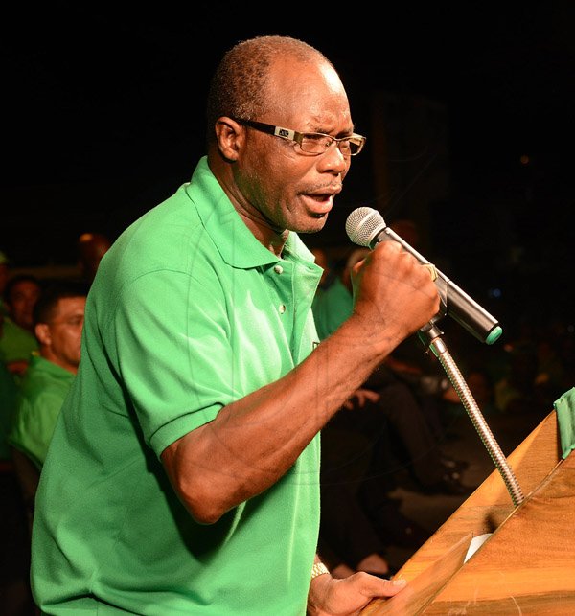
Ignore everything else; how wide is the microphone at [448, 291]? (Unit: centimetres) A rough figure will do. Around 6 centimetres, I'd say.
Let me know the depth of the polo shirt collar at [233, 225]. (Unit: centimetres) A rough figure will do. About 165 centimetres from the camera.
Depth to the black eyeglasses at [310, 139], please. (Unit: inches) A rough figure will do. About 64 inches.
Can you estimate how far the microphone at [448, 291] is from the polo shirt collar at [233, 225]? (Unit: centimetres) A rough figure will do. About 29 centimetres apart.
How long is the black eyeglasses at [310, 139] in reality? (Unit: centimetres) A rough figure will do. Somewhere around 17 centimetres.
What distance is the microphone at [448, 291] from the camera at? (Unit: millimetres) Around 1541 millimetres.
